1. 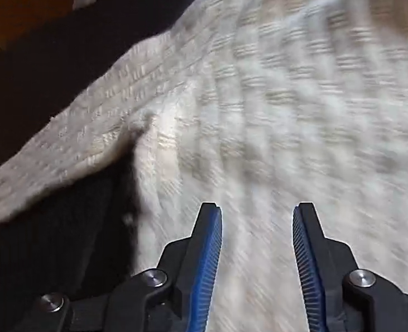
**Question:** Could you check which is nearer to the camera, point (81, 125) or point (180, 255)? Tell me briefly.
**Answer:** It's point (180, 255).

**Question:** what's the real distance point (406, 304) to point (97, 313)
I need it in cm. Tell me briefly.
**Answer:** About 7.2 centimetres, straight-line.

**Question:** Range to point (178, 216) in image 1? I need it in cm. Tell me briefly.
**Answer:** About 22.6 centimetres from the camera.

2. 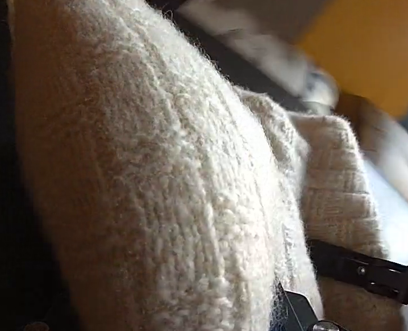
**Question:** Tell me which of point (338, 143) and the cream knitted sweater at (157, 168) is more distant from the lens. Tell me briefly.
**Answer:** Point (338, 143) is the farther one.

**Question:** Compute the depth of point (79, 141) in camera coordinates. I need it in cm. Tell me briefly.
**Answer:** 7.8 centimetres.

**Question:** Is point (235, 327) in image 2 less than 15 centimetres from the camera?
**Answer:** yes

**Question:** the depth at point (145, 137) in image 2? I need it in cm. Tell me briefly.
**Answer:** Its depth is about 7.7 centimetres.

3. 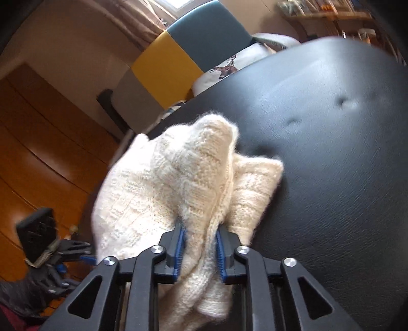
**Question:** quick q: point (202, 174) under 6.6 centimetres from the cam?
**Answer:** no

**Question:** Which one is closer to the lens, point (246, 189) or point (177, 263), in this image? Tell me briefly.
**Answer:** Point (177, 263) is nearer the lens.

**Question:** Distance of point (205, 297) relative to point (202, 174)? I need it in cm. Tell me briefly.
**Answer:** That's roughly 9.3 centimetres.

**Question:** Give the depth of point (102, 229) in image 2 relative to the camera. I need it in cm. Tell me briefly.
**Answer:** 7.4 centimetres or so.

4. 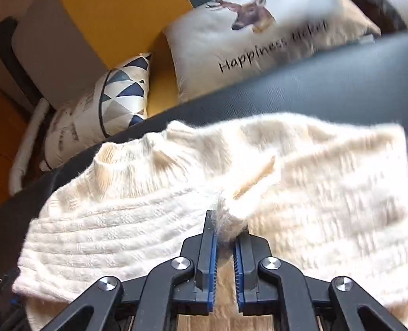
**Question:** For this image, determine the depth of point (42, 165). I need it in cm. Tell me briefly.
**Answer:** 72.2 centimetres or so.

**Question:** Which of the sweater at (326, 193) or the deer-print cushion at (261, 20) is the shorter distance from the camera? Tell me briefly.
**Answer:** It's the sweater.

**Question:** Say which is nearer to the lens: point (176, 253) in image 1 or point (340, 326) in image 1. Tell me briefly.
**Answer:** Point (340, 326) in image 1 is closer.

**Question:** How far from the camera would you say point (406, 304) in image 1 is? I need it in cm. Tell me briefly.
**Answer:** 6.4 centimetres or so.

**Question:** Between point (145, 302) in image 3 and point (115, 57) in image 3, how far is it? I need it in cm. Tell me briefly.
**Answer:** Just about 140.3 centimetres.

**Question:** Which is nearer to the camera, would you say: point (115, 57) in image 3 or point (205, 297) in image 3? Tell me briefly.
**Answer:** Point (205, 297) in image 3 is closer to the camera.

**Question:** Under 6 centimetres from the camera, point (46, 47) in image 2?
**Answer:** no

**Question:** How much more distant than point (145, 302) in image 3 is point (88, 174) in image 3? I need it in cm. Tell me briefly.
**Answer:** by 126.9 centimetres

